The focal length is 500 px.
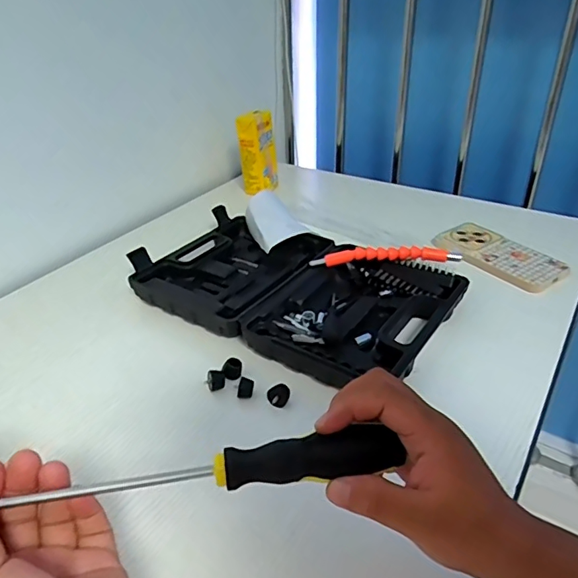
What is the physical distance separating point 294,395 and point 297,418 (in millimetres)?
24

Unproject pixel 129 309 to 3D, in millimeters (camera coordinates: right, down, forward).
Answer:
(-190, 24, 592)

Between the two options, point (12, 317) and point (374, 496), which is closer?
point (374, 496)

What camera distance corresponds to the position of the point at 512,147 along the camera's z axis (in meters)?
0.972

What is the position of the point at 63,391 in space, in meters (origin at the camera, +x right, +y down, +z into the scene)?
(-0.219, 0.099, 0.482)

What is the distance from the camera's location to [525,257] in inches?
24.67

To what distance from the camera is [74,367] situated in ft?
1.668

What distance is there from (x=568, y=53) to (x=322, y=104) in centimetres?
49.4

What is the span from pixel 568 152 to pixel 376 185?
0.416 metres

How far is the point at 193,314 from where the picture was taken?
536mm

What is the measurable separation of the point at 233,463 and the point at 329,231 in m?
0.521

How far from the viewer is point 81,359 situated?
20.44 inches

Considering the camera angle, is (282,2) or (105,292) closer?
(105,292)

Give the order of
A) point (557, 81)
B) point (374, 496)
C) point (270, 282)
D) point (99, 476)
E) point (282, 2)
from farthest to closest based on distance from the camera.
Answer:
1. point (282, 2)
2. point (557, 81)
3. point (270, 282)
4. point (99, 476)
5. point (374, 496)

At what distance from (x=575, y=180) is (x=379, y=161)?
43.5 centimetres

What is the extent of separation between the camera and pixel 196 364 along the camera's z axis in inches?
19.69

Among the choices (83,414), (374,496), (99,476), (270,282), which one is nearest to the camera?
(374,496)

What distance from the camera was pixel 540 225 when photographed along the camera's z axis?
2.535ft

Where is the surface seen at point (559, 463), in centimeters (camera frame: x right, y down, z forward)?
(61.2, 39.6, 112.3)

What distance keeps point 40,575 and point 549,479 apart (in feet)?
3.727

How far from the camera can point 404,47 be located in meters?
0.898

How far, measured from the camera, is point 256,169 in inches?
33.22

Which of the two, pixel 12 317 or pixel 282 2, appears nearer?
pixel 12 317
